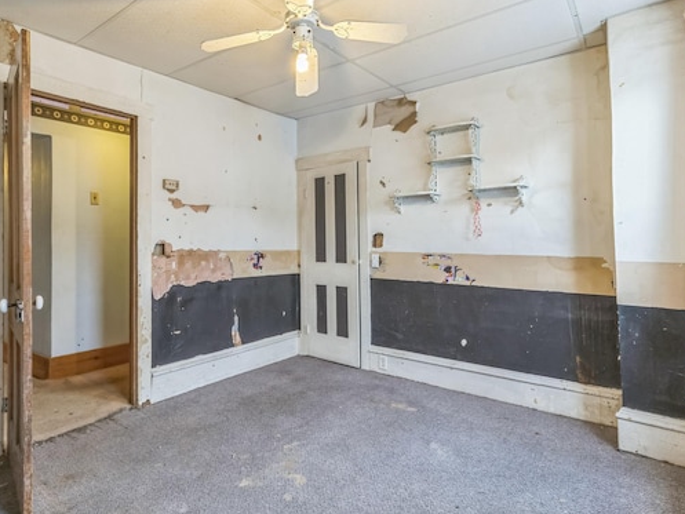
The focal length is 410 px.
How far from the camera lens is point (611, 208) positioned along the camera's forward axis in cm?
282

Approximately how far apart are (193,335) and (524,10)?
3150mm

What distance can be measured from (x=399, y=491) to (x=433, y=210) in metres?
2.18

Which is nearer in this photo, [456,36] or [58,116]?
[456,36]

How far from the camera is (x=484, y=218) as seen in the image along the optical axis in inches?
130

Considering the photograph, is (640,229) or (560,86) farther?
(560,86)

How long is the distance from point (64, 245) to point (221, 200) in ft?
5.14

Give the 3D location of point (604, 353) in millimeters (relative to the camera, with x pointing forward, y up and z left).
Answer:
(2881, -631, -1705)

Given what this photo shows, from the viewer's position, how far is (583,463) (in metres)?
2.37

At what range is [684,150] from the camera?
7.71 ft

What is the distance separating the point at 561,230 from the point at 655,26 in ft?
4.13

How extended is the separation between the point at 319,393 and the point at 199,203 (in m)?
1.82

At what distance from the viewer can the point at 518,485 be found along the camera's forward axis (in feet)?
6.97

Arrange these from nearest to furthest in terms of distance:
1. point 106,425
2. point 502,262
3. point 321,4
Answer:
point 321,4 → point 106,425 → point 502,262

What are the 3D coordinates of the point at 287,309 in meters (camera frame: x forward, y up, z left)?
(4.19, -0.54, 0.58)

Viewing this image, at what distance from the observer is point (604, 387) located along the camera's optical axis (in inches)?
113

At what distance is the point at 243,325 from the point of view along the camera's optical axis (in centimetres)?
372

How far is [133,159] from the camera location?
2884mm

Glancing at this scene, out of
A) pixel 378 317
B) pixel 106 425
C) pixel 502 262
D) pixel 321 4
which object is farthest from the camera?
pixel 378 317

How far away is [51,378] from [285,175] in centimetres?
287

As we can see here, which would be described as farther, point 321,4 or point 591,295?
point 591,295

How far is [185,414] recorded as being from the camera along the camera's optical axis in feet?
9.16

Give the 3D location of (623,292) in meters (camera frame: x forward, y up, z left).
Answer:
(2.56, -0.21, -1.62)
